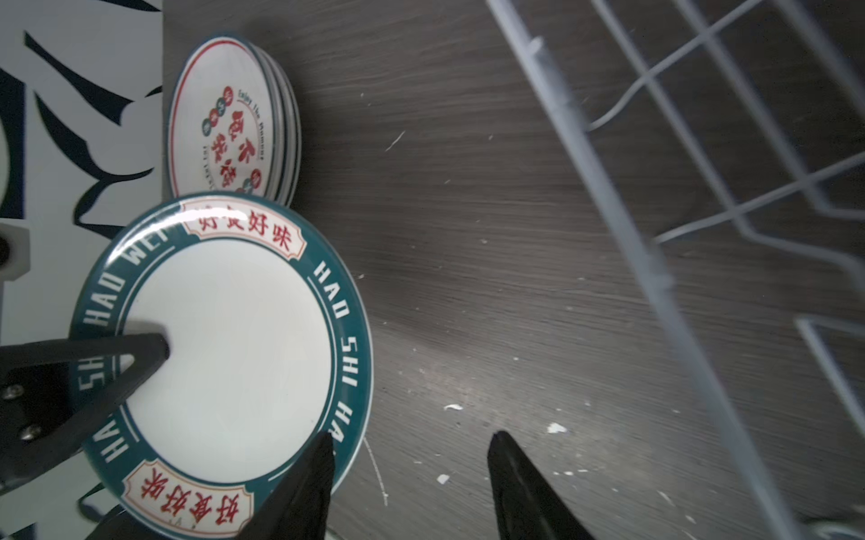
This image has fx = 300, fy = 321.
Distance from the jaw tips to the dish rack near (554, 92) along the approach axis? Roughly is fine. About 16 cm.
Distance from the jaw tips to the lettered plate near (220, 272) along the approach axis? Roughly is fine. About 10 cm.
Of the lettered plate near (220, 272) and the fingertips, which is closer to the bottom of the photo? The fingertips.
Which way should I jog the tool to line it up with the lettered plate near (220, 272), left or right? Left.
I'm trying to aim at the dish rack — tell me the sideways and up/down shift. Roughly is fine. Right by 9 cm, then up by 10 cm.
